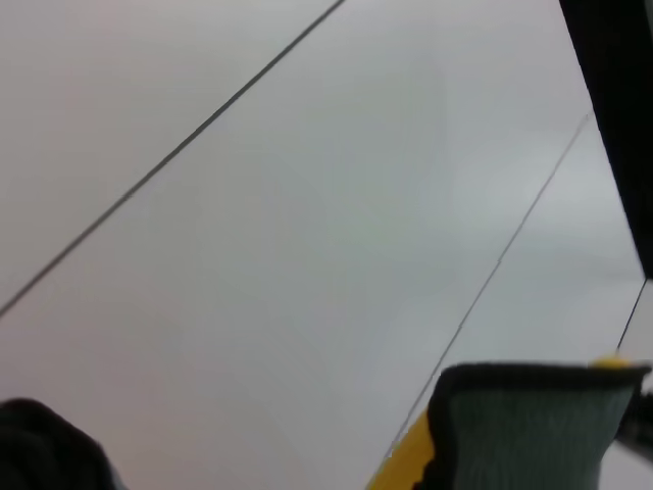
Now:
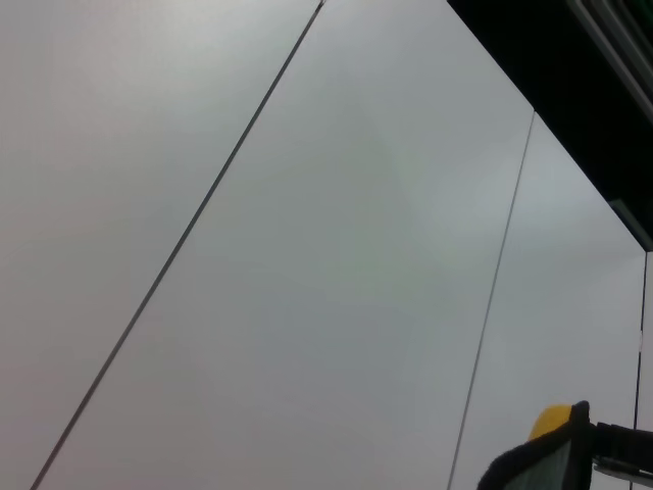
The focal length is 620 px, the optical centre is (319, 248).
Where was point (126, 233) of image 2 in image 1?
[167, 83]
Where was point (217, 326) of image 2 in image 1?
[230, 208]
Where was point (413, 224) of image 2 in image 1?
[445, 176]
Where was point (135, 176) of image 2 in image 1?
[193, 27]
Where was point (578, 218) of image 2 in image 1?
[596, 226]
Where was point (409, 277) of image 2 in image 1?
[424, 226]
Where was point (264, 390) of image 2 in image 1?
[256, 286]
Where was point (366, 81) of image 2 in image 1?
[447, 15]
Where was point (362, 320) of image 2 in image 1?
[368, 252]
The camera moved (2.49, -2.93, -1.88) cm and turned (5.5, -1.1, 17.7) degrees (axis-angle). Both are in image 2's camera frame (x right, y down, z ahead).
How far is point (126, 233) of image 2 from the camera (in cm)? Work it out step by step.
Same point in image 1: (167, 83)
Lens distortion: small
Corrected for the turn = (167, 83) rotated by (-5.5, 1.1, -17.7) degrees = (149, 196)
Disparity in y = 196 - 233 = -37 px
Pixels from centre = 196 - 248 = -52 px
Depth = (focal length · move down - pixels from centre · move ahead) / disparity = (620 · (-2.93) - (-52) · (-1.88)) / (-37) = (-1816.6 - 97.76) / (-37) = -1914.36 / (-37) = 51.7 cm
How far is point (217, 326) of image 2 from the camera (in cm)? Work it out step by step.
Same point in image 1: (230, 208)
Lens distortion: small
Corrected for the turn = (230, 208) rotated by (-5.5, 1.1, -17.7) degrees = (243, 294)
Disparity in y = 294 - 326 = -32 px
Pixels from centre = 294 - 248 = 46 px
Depth = (focal length · move down - pixels from centre · move ahead) / disparity = (620 · (-2.93) - 46 · (-1.88)) / (-32) = (-1816.6 - (-86.48)) / (-32) = -1730.12 / (-32) = 54.1 cm
